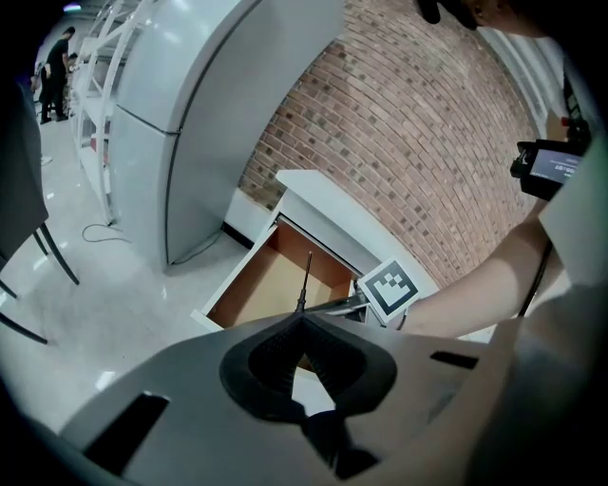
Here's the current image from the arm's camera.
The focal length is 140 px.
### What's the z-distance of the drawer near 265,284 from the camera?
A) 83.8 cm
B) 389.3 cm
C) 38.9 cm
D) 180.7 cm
C) 38.9 cm

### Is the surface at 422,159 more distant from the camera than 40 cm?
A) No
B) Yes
B) Yes

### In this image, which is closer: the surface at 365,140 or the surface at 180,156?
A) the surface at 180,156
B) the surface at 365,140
A) the surface at 180,156

